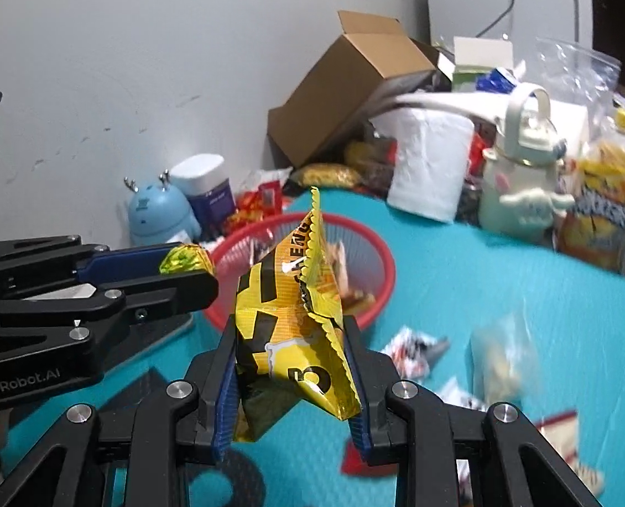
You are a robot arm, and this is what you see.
How far into the scene is point (522, 185), counting from the camera in inches?
Answer:
~12.5 in
From this vantage point, how far off is point (359, 74) in inches?
Answer:
~16.0 in
which one is more distant point (214, 26) or point (532, 94)
Answer:
Point (214, 26)
Checking: how far is point (201, 306) from my camera right now in inches?
Answer:
~5.6 in
Determine the distance from point (94, 249) to point (532, 94). Use inches.
Answer:
~16.3 in
